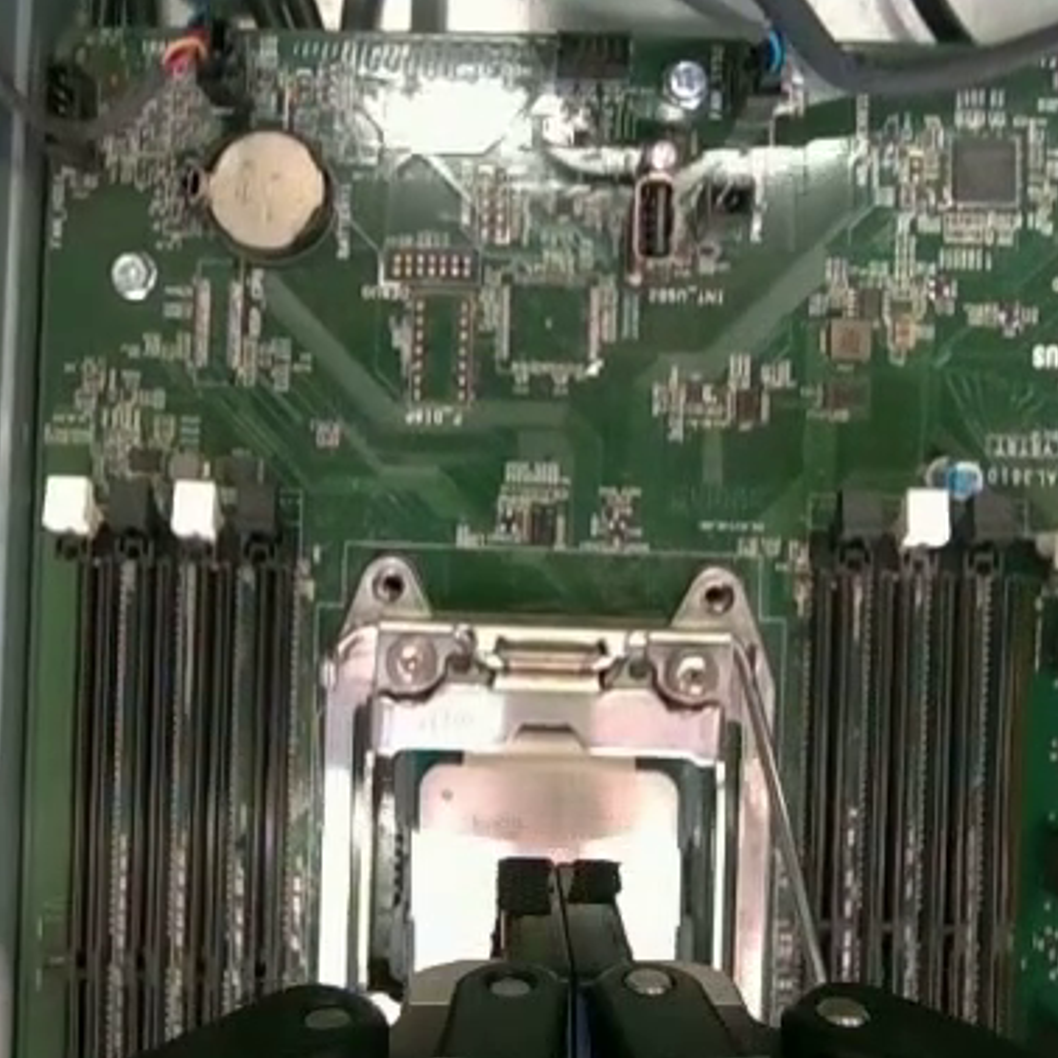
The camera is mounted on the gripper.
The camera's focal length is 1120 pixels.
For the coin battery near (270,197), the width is 2 cm.
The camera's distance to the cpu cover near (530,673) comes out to 18 cm.
